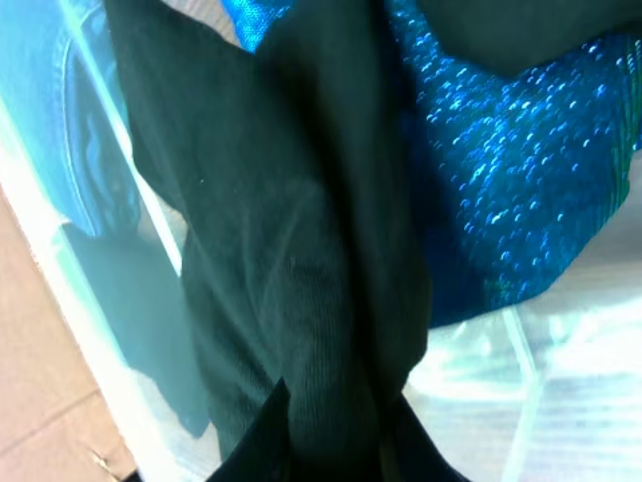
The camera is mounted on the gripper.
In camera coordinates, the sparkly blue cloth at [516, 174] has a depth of 4.5 inches.
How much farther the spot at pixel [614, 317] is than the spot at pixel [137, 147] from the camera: 1.3 inches.
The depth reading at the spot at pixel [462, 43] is 3.5 inches.
